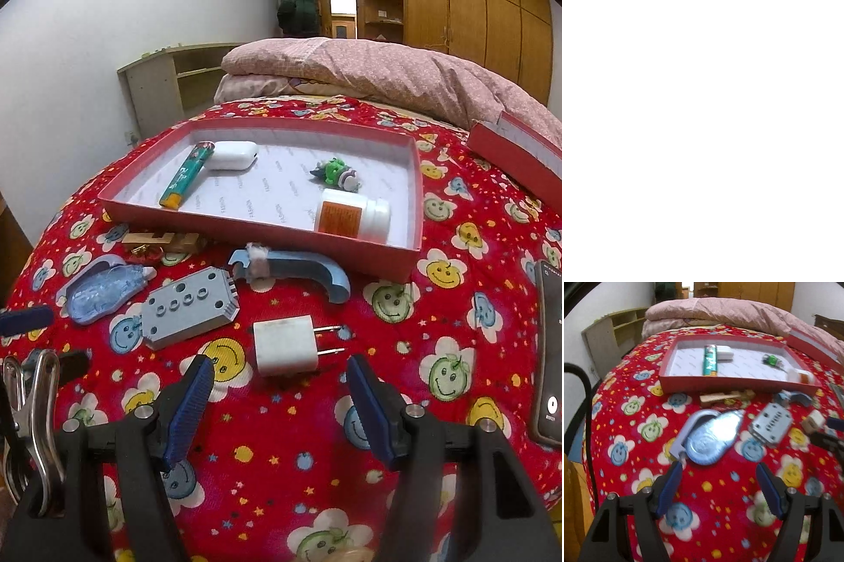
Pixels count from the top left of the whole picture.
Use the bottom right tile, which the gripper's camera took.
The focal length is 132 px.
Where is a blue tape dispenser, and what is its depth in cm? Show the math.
Location: (711, 437)
Endpoints: (705, 422), (728, 448)
Apparent size = sqrt((728 - 705)^2 + (448 - 422)^2) = 35 px
Real size ≈ 3.9 cm
Distance = focal length * real size / apparent size = 132 * 3.9 / 35 = 14.7 cm
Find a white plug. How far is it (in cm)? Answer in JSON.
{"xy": [813, 421], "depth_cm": 14.8}
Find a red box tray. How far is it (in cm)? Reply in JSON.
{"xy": [737, 385], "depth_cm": 17.3}
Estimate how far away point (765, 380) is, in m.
0.17
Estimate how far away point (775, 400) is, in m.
0.19
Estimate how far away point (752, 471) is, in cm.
13.3
